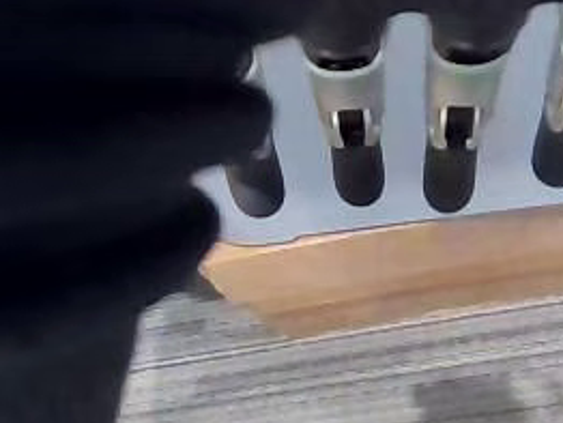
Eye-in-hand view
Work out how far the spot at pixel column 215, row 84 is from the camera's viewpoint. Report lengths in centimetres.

Approximately 7.2 centimetres.

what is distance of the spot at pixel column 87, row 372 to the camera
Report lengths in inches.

2.6 inches or so.

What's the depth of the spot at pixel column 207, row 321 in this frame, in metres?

The depth is 0.694 metres.

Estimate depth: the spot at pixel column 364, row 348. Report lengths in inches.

Looks like 24.3 inches.

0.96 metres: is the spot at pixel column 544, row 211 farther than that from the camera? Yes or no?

No

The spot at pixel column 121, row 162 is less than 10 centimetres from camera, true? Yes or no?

Yes

